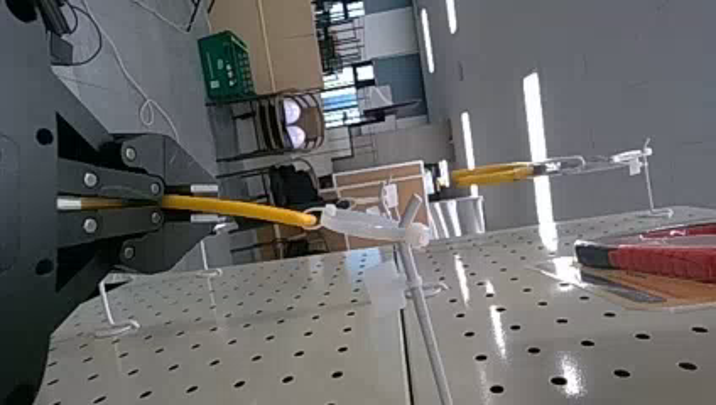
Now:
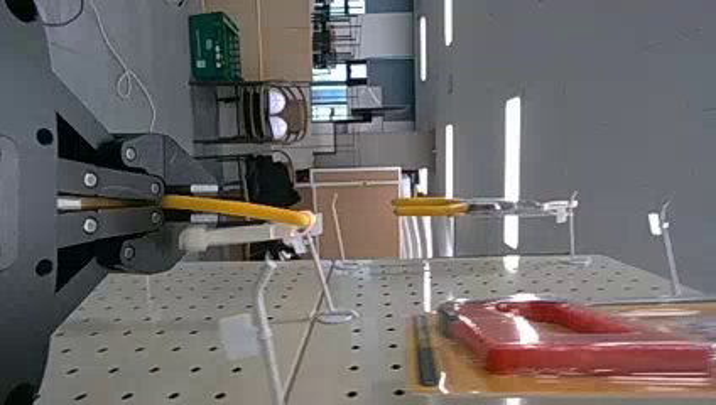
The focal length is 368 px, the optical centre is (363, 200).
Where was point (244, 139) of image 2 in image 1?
[264, 152]
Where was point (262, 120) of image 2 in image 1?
[280, 131]
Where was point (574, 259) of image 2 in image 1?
[655, 211]
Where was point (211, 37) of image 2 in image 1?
[222, 57]
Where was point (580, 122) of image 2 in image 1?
[606, 88]
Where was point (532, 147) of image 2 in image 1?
[557, 122]
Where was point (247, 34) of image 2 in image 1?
[255, 50]
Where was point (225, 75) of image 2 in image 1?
[239, 92]
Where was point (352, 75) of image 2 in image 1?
[359, 77]
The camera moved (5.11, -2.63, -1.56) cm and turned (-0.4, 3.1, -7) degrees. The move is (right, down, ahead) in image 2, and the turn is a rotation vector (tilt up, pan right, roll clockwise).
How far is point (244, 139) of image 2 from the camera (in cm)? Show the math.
Same point in image 1: (264, 152)
Lens distortion: small
Corrected for the turn = (264, 152) rotated by (0.4, -3.1, 7) degrees = (249, 135)
Disparity in x = 249 - 244 = 5 px, too small to triangulate
Depth by eye: about 305.1 cm
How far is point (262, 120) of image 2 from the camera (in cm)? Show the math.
Same point in image 1: (280, 131)
Lens distortion: small
Corrected for the turn = (280, 131) rotated by (0.4, -3.1, 7) degrees = (268, 116)
Disparity in x = 268 - 262 = 6 px, too small to triangulate
Depth by eye: about 301.4 cm
